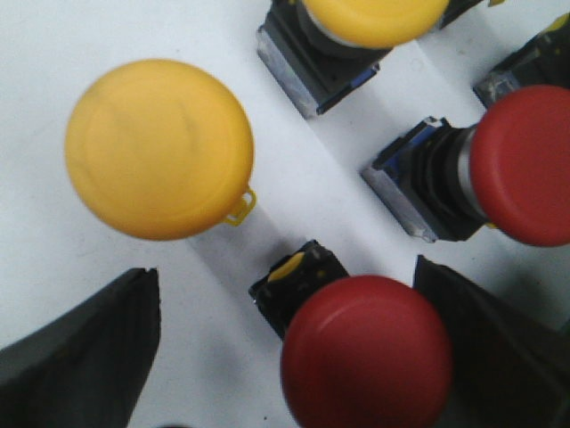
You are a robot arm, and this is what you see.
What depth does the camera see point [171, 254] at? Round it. Relative to the camera, point [171, 254] sits at a depth of 16 centimeters.
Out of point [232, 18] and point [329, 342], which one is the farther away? Of point [232, 18] and point [329, 342], the one with the larger depth is point [232, 18].
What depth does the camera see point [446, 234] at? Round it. From the look of it, point [446, 234] is 15 centimeters from the camera.
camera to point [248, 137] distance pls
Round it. Along the camera's viewing axis, point [248, 137] is 9 centimeters out.
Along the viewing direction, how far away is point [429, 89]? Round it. The range from the camera to point [429, 89] is 18 centimeters.
